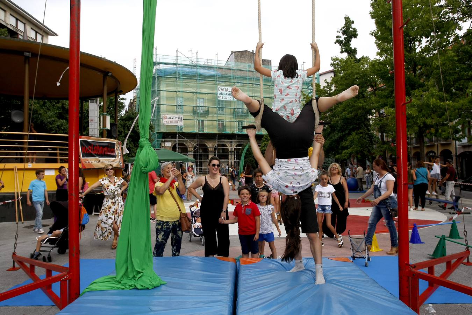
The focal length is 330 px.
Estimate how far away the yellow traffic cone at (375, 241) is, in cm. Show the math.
Edges: (374, 233), (382, 250)
Physical size ≈ 35.4 cm
Apparent size = √((382 - 374)² + (250 - 233)²) = 19 px
Depth = focal length · physical size / apparent size = 330 · 35.4 / 19 = 614.8 cm
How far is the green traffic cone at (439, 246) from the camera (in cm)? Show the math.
Edges: (445, 235), (432, 258)
Physical size ≈ 43.4 cm
Apparent size = √((445 - 432)² + (258 - 235)²) = 26 px
Depth = focal length · physical size / apparent size = 330 · 43.4 / 26 = 550.8 cm
